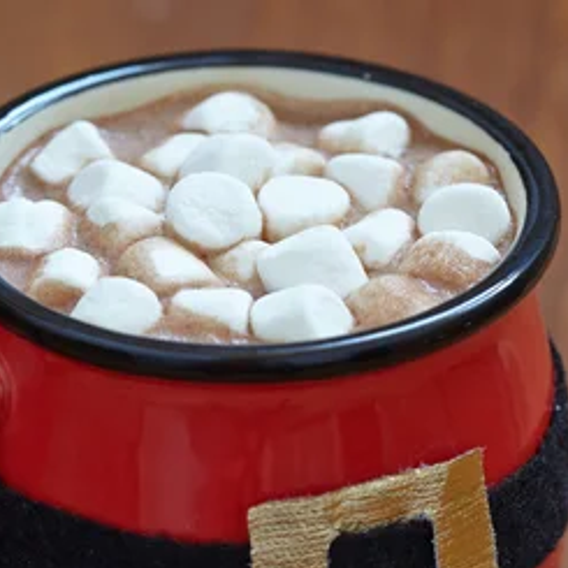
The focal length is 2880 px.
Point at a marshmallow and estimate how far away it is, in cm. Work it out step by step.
Location: (311, 263)
Endpoints: (256, 260), (360, 263)
Size in pixels = √((360 - 256)² + (263 - 260)²) = 104 px
Physical size ≈ 1.5 cm
Depth = focal length × physical size / size in pixels = 2880 × 1.5 / 104 = 41.5 cm
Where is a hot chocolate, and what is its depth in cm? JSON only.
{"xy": [246, 219], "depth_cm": 41.2}
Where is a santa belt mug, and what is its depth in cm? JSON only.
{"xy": [216, 469], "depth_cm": 38.6}
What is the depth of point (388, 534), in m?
0.392
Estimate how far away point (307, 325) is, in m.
0.386
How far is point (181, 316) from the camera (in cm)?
39.2
